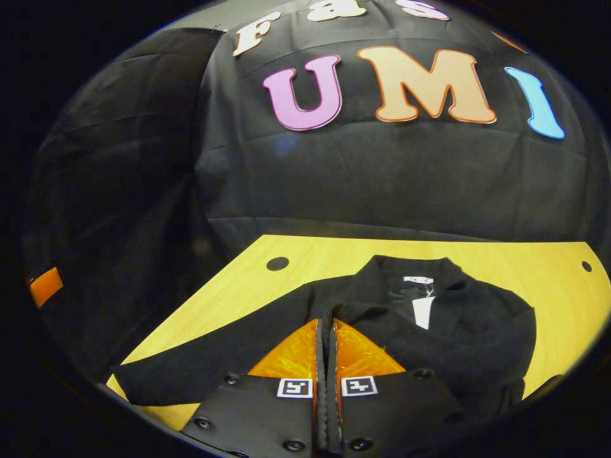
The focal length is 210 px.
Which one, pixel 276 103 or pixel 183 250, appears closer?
pixel 276 103

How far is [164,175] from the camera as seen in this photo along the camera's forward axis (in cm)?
68.6

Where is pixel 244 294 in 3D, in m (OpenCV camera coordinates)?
(-0.118, 0.138, 0.372)

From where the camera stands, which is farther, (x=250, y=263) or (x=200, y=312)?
(x=250, y=263)

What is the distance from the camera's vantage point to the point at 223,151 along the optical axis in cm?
79.1

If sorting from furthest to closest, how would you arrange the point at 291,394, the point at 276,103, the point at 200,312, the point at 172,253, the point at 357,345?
the point at 172,253 → the point at 276,103 → the point at 200,312 → the point at 357,345 → the point at 291,394

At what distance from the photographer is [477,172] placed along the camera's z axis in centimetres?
41.5

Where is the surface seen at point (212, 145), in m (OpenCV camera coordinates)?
(-0.416, -0.429, 0.809)

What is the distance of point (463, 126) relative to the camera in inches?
15.03

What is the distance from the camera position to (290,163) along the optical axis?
68.8cm

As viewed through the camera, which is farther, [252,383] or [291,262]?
[291,262]

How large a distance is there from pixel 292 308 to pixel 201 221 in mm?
799

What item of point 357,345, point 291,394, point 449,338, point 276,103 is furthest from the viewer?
point 276,103

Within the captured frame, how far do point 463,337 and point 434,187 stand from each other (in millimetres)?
469

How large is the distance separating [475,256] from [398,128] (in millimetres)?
427

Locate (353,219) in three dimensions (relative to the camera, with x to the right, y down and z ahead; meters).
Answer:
(0.157, -0.037, 0.673)

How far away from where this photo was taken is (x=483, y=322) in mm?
182

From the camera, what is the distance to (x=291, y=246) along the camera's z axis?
533 millimetres

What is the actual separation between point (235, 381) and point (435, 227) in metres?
0.650

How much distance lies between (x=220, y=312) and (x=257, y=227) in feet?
1.888

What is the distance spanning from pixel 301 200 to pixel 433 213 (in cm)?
43.5

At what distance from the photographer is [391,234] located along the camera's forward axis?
630 millimetres

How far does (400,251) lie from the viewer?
428 mm
